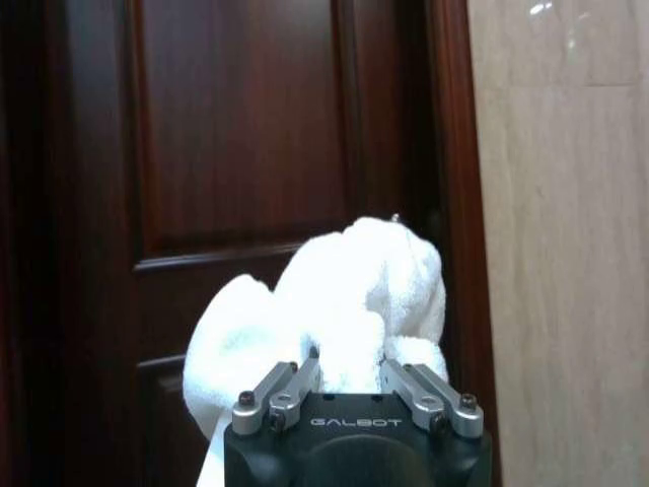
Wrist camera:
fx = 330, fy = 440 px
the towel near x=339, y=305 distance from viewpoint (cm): 20.7
